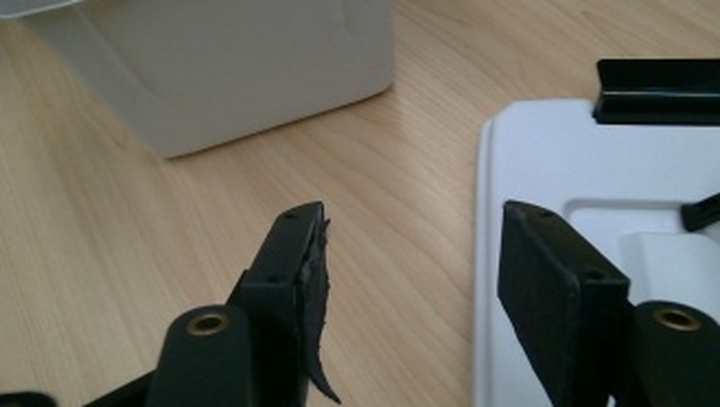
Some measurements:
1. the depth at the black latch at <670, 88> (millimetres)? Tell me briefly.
The camera sees the black latch at <670, 88> at a depth of 223mm.
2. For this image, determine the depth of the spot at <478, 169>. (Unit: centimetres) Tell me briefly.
From where the picture was taken, the spot at <478, 169> is about 24.2cm away.
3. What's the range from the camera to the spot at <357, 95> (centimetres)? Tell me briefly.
In this image, the depth of the spot at <357, 95> is roughly 28.6cm.
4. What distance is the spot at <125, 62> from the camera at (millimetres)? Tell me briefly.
The camera is separated from the spot at <125, 62> by 222mm.
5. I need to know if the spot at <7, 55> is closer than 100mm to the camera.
Nope.
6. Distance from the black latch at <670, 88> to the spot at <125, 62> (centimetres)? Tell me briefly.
Measured point to point, the spot at <125, 62> and the black latch at <670, 88> are 25.8cm apart.
